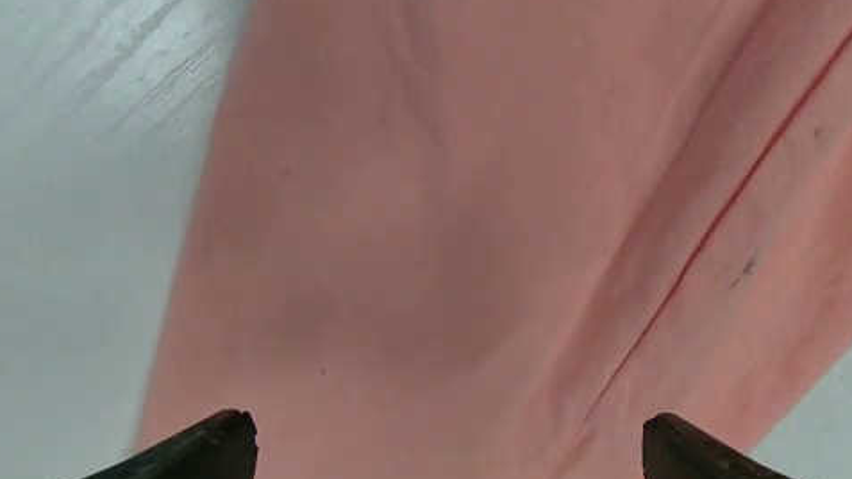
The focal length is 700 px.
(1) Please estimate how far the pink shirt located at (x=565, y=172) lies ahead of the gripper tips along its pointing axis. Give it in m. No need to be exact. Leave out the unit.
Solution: 0.06
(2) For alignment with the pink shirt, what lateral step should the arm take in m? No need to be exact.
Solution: 0.03 right
